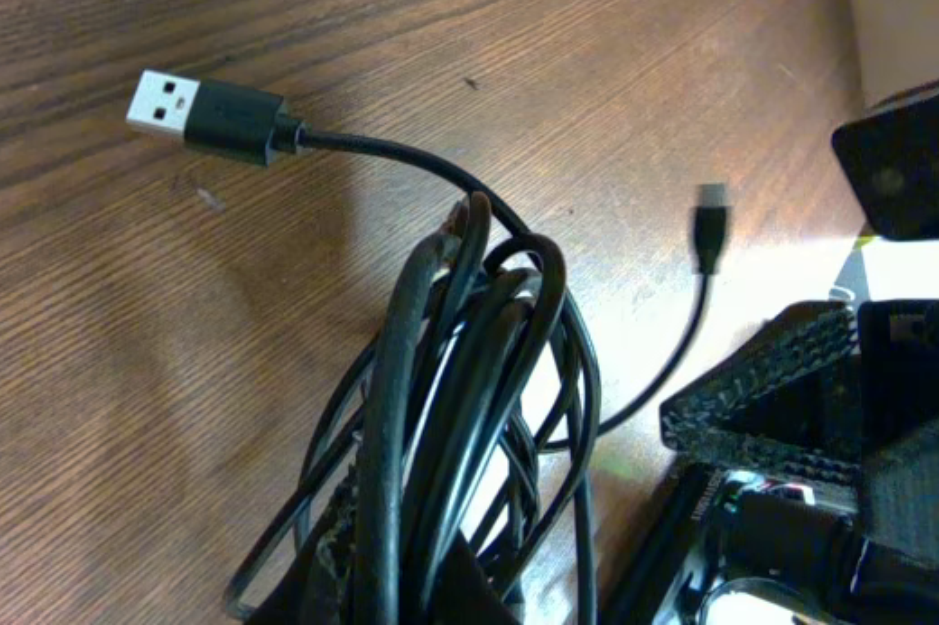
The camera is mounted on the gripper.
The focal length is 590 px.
The estimated depth of the small connector at pixel (228, 118) from the camera is 16.8 cm.
The physical width of the small connector at pixel (228, 118) comes out to 2.0 cm.
The longest side of the small connector at pixel (228, 118) is approximately 5.0 cm.
